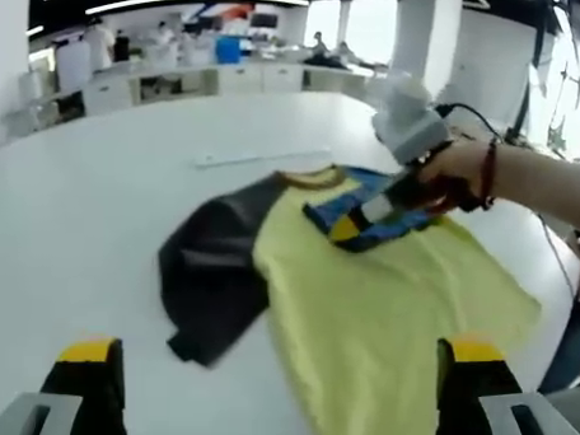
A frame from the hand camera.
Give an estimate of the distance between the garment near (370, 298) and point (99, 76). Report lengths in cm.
268.3 centimetres
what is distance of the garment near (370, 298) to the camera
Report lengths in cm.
26.6 centimetres
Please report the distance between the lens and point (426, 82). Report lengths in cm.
349.4 centimetres
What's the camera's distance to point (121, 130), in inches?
24.0 inches
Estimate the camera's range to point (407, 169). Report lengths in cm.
24.5 centimetres
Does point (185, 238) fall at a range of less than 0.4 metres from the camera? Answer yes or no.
Yes
